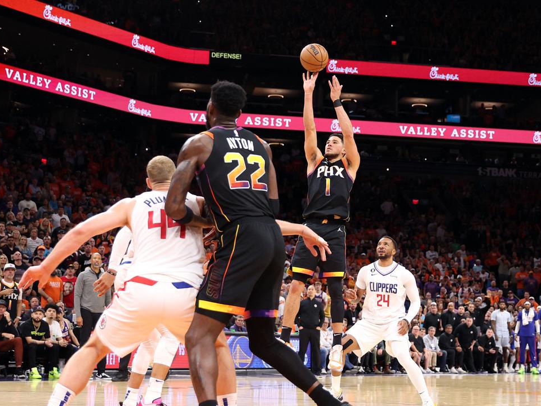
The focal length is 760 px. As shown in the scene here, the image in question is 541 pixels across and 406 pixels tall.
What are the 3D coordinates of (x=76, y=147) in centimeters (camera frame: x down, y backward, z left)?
(-215, -2949, 751)

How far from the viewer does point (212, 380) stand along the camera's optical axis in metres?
5.07

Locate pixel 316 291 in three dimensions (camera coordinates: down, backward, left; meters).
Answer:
(2.20, -18.89, -1.14)

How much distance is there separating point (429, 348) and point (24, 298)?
10.7m

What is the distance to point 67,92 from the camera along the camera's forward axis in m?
29.4

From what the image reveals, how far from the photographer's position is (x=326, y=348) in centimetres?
1843

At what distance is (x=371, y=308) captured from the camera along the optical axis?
1003 centimetres

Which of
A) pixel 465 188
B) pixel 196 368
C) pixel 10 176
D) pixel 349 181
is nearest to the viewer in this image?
pixel 196 368

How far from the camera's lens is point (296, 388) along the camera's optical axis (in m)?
12.3

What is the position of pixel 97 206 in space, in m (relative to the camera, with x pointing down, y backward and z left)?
(0.10, -24.30, 5.51)

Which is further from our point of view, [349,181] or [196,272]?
[349,181]

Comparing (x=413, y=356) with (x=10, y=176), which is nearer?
(x=413, y=356)

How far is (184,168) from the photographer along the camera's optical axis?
528cm

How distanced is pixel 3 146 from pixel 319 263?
2000 cm

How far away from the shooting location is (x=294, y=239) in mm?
29129

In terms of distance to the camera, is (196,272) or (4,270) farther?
(4,270)

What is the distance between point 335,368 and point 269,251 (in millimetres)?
3841

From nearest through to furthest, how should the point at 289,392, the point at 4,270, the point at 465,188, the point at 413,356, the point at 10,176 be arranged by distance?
1. the point at 289,392
2. the point at 4,270
3. the point at 413,356
4. the point at 10,176
5. the point at 465,188

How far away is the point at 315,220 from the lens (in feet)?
30.7

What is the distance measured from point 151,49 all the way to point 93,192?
30.2 ft

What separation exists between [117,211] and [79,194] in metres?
20.0

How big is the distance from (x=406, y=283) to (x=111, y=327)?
221 inches

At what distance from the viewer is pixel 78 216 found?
22.5 m
